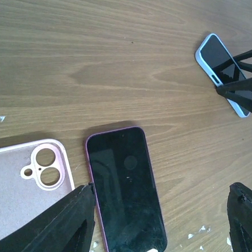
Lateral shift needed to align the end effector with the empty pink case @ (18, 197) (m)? left by 0.117 m
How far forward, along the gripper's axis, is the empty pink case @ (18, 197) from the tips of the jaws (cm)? 6.4 cm
